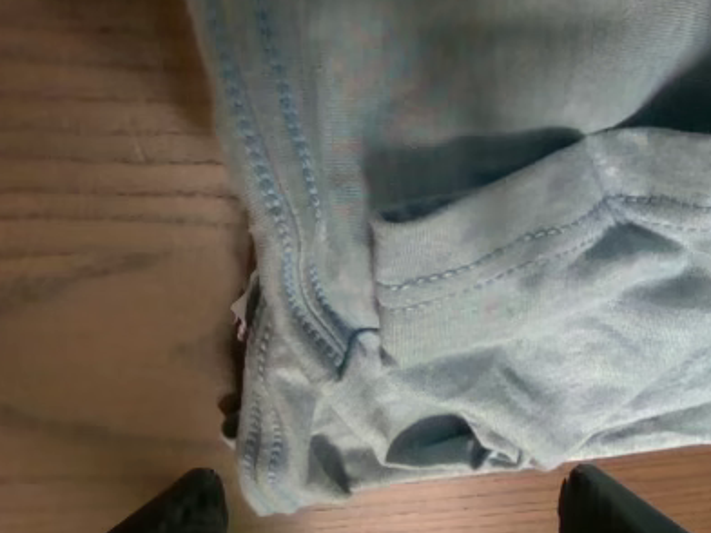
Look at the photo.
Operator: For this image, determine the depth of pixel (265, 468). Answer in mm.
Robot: 179 millimeters
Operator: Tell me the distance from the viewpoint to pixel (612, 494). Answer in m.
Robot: 0.077 meters
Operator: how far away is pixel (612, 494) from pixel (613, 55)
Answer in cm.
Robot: 9.1 centimeters
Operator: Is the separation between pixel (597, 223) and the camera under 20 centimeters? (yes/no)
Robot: yes
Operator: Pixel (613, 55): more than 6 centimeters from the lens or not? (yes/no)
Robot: yes
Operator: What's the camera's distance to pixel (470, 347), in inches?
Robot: 6.0 inches
